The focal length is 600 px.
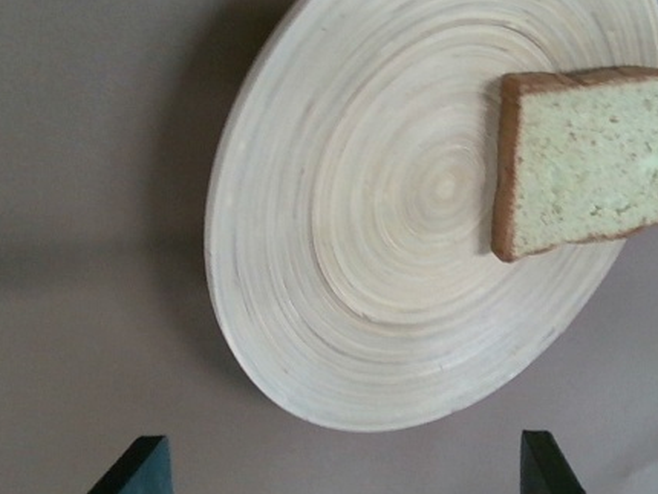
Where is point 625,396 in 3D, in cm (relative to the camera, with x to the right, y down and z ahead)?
(31.7, 16.1, 61.2)

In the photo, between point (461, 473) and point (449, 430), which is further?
point (461, 473)

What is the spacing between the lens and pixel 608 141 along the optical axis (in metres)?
0.335

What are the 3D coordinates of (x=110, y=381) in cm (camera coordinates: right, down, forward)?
(-10.7, 6.6, 30.6)

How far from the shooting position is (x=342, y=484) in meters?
0.437

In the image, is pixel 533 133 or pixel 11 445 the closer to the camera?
pixel 11 445

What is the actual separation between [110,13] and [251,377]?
0.171 metres

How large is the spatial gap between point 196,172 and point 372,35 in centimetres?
10.2

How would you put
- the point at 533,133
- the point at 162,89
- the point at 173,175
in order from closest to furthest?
the point at 162,89
the point at 173,175
the point at 533,133

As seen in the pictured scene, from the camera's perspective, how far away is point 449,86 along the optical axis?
1.009 feet

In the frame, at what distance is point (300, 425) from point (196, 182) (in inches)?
7.36

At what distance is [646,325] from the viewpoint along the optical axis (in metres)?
0.564

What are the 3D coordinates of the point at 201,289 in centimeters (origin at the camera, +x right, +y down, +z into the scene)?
(-6.4, 2.2, 31.0)

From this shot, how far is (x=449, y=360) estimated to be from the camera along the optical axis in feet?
1.279

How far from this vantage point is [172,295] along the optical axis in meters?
0.302

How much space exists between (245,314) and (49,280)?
0.278 ft

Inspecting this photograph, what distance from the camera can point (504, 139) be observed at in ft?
1.096

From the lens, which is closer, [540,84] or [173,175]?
[173,175]

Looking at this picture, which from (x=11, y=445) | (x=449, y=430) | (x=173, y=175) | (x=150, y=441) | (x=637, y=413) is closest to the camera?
(x=150, y=441)

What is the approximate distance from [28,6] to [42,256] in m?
0.101

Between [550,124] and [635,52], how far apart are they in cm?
7.3

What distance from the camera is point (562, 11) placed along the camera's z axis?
303 millimetres

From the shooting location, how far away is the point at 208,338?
1.069 ft
